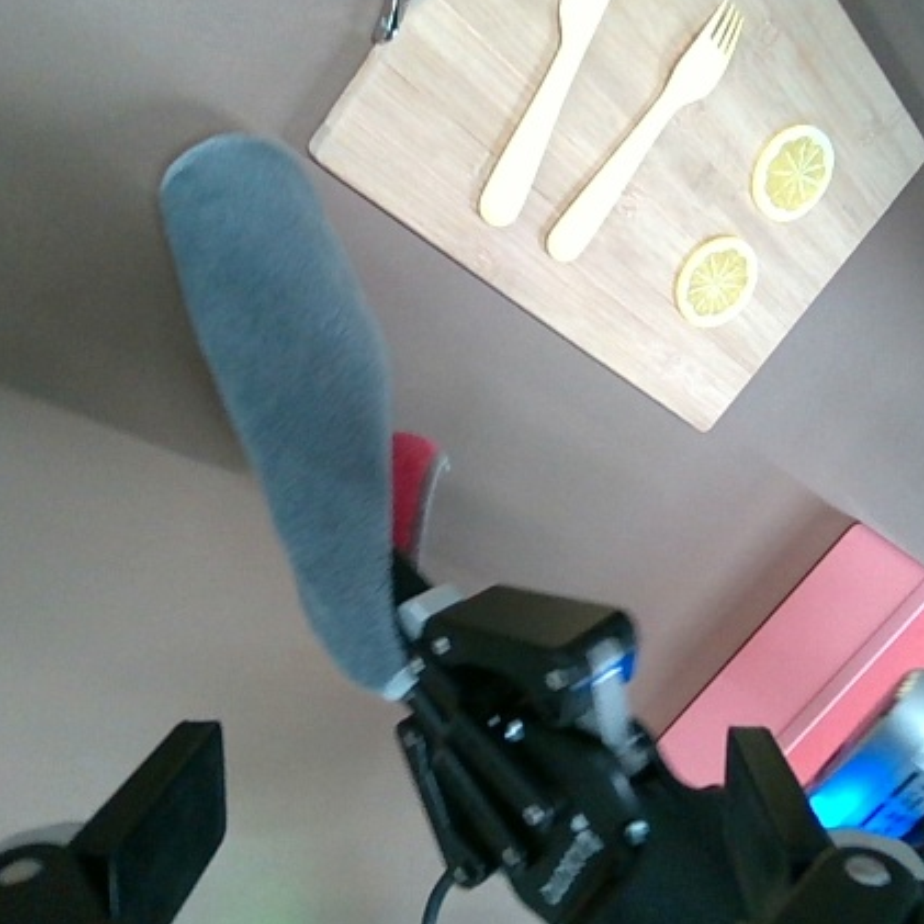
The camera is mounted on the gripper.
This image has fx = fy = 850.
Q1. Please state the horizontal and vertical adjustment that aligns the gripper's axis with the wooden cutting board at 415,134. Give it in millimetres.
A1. Left 48 mm; up 181 mm.

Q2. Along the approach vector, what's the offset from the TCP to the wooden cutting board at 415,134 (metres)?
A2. 0.276 m.

